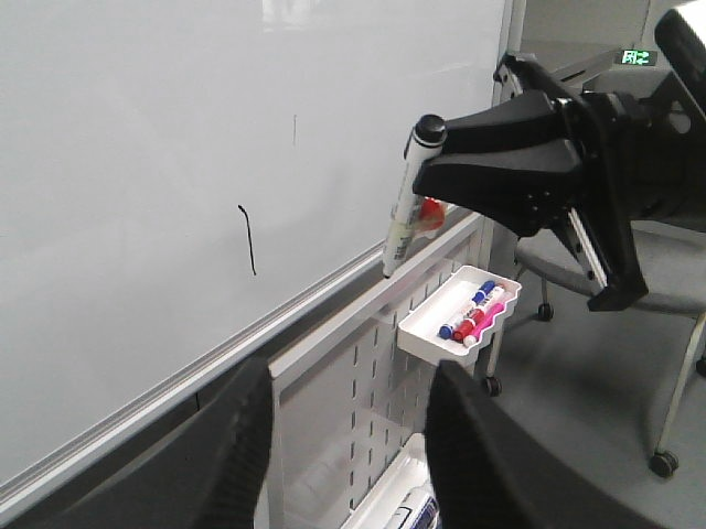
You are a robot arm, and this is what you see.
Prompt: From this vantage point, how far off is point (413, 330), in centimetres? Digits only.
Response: 63.3

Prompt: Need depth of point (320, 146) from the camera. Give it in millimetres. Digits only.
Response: 405

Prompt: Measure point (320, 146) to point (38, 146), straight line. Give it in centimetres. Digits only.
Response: 20.7

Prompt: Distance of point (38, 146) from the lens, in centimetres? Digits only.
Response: 23.2

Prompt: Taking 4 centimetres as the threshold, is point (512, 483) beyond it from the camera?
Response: yes

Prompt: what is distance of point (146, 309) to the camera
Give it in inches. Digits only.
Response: 11.9

